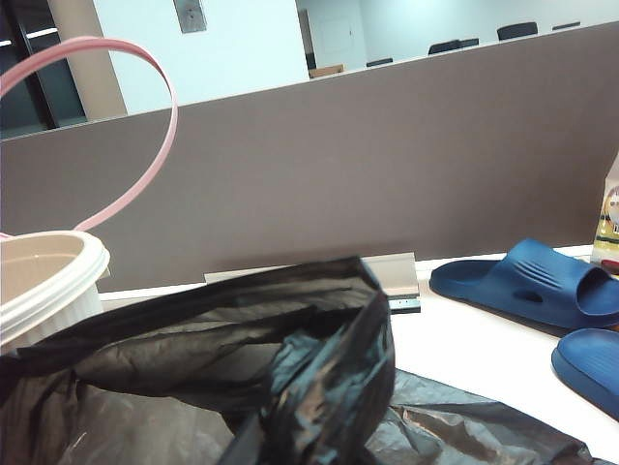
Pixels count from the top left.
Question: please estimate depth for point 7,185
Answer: 82.7 centimetres.

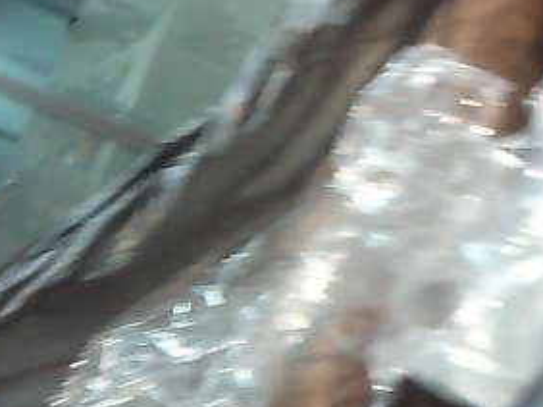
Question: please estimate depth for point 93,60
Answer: 280.9 centimetres.

